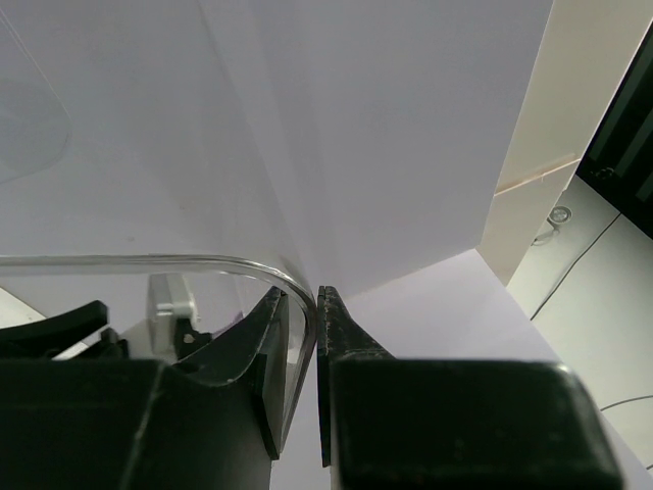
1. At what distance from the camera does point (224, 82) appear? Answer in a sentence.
Point (224, 82) sits 49.6 centimeters from the camera.
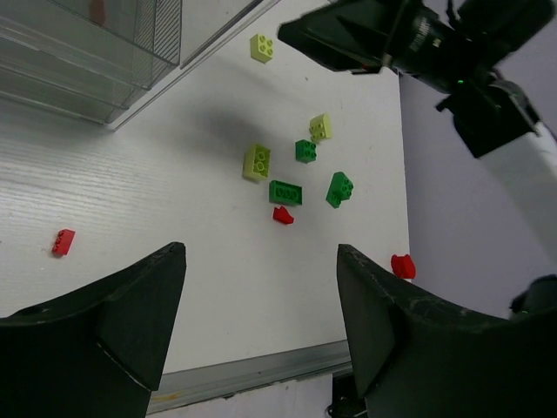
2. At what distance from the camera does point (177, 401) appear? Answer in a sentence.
Point (177, 401) sits 39.8 centimeters from the camera.
